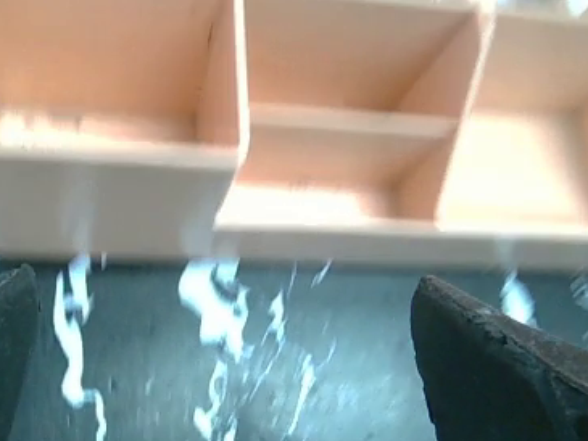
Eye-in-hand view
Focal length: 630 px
Prompt: What's the distance to point (297, 419) from the camera position? In centimetres, please. Tell me briefly.
Response: Roughly 23.1 centimetres.

Prompt: how far away is point (408, 190) from the camera in this shot
In centimetres, please. Tell me briefly.
Response: Roughly 24.8 centimetres.

Prompt: What's the depth to point (316, 49)? In centimetres, please. Tell me briefly.
Response: Estimated at 22.1 centimetres.

Prompt: What is the depth value of point (155, 398)? In centimetres, please. Tell me briefly.
Response: Roughly 22.0 centimetres.

Prompt: Depth estimate for point (176, 237), please. In centimetres, please. Answer in a sentence.
Response: The depth is 21.7 centimetres.

